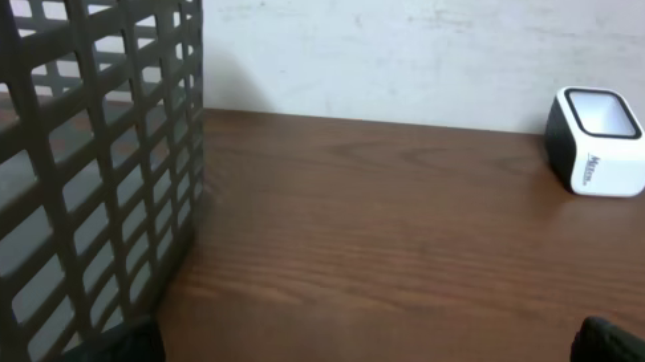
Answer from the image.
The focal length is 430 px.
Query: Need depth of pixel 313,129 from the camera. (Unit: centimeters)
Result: 59.4 cm.
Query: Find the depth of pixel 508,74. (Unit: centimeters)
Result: 56.2 cm.
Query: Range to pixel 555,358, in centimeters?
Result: 27.8 cm.
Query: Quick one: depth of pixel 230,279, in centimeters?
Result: 34.7 cm.
